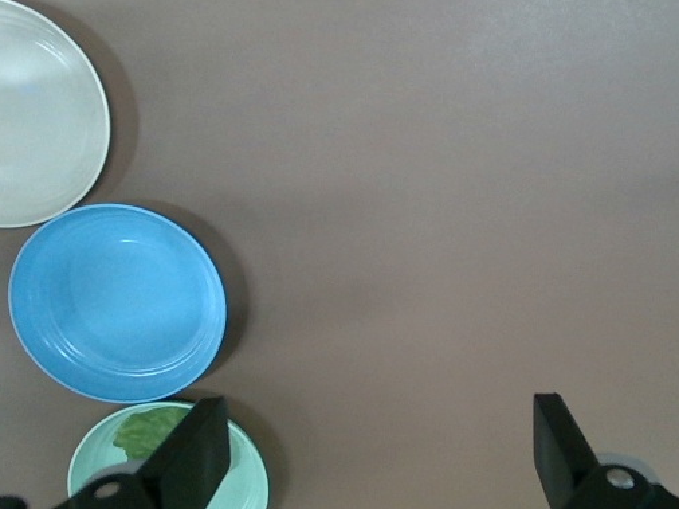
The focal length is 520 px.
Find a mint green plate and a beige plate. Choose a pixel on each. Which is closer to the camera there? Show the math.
Mint green plate: at (246, 494), depth ≈ 54.3 cm
Beige plate: at (38, 110), depth ≈ 46.2 cm
Compare the depths: 46.2 < 54.3
Closer: beige plate
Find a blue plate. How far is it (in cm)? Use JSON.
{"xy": [120, 301], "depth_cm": 50.4}
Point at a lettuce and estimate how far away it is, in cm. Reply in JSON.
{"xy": [152, 430], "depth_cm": 52.7}
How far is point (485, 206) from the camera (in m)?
0.508
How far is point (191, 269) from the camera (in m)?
0.493
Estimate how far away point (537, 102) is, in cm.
49.1
